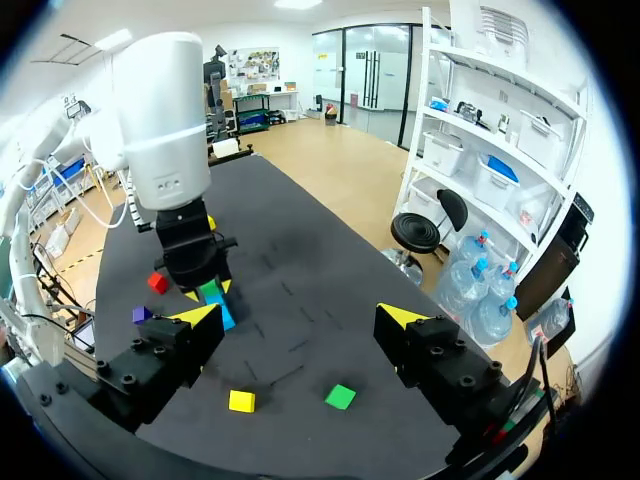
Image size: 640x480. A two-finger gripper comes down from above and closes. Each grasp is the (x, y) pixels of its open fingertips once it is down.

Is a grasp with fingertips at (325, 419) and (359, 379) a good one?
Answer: Yes

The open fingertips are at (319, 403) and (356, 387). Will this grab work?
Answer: Yes

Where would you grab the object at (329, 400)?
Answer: [[323, 389], [355, 404]]

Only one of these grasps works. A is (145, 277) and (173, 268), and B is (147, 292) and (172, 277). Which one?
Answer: B

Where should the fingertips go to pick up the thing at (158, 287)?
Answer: [[145, 292], [175, 281]]

